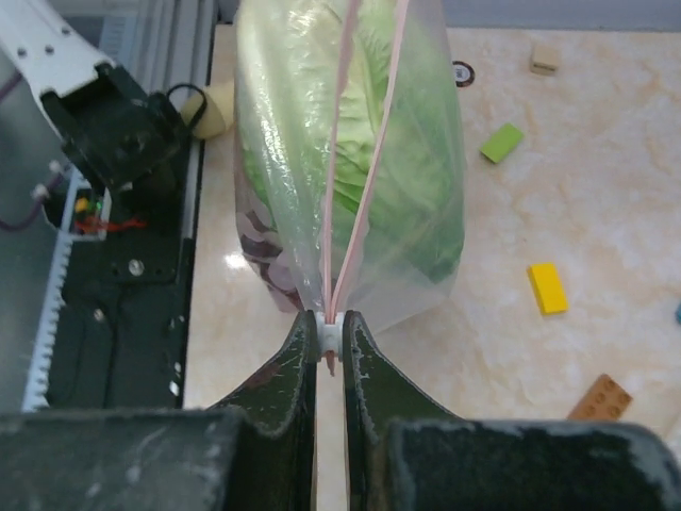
Could you estimate how far the spot at 273,129 is from the camera? Answer: 17.5 cm.
In terms of distance to the camera, which is greater: the spot at 384,30 or the spot at 63,201? Answer: The spot at 63,201.
Let me know the depth of the spot at 287,384. Answer: 8.7 cm.
Let me know the depth of the spot at 620,287. Answer: 46.3 cm.
How far is the spot at 273,129 located from the spot at 63,201? Answer: 39.2 cm.
In this picture, how far from the camera is the spot at 16,335? Answer: 41.5 cm.
